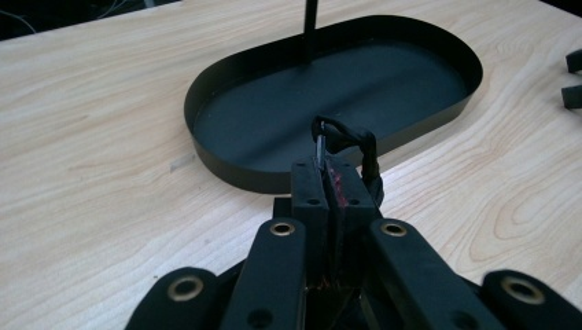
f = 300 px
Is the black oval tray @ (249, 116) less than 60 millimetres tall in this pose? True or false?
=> true
